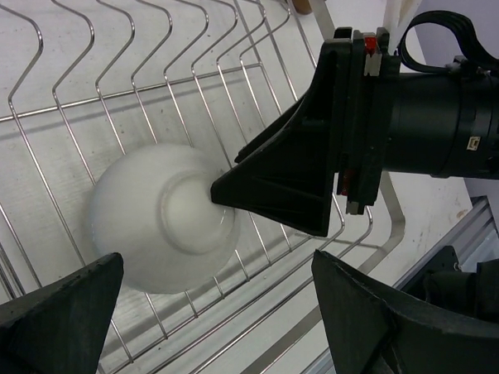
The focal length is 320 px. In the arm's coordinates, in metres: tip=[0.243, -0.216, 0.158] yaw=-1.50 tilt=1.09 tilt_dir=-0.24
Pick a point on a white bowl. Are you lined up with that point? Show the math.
White bowl: at (154, 214)
Spot straight below the gripper: (172, 254)
Error right in the image ≈ -0.014 m
Error up in the image ≈ 0.024 m
Image right, in the arm's axes = (cos(yaw), sin(yaw)) = (cos(-1.50), sin(-1.50)) = (0.071, -0.997)
Image up, in the arm's axes = (-sin(yaw), cos(yaw)) = (0.997, 0.071)
Move = error right × image right + error up × image up = -0.014 × (0.071, -0.997) + 0.024 × (0.997, 0.071) = (0.023, 0.016) m
New position = tip + move = (0.243, -0.216) + (0.023, 0.016) = (0.266, -0.200) m
Length of the move = √(0.023² + 0.016²) = 0.028 m
Lined up (within 0.02 m)? 0.028 ≥ 0.02, so no
